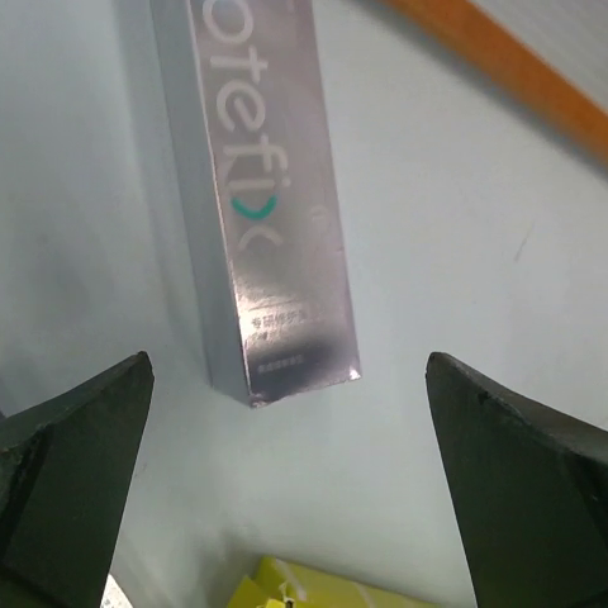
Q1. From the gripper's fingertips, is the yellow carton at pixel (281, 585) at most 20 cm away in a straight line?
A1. Yes

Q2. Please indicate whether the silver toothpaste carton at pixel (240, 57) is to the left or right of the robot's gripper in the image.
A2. left

